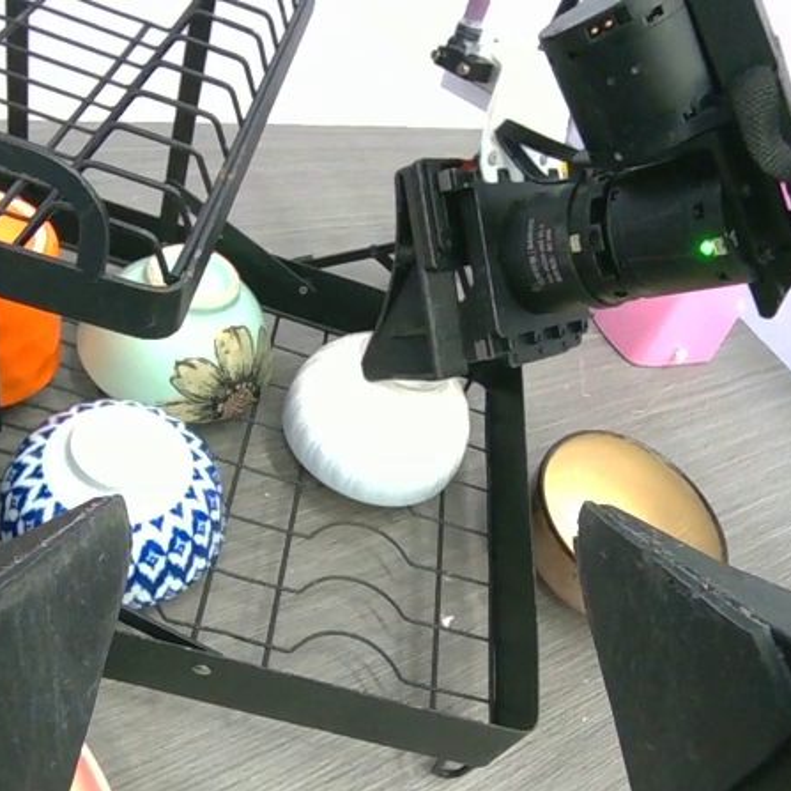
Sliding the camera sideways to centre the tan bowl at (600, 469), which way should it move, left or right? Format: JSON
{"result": "right"}

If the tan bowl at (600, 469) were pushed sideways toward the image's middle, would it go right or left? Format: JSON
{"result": "left"}

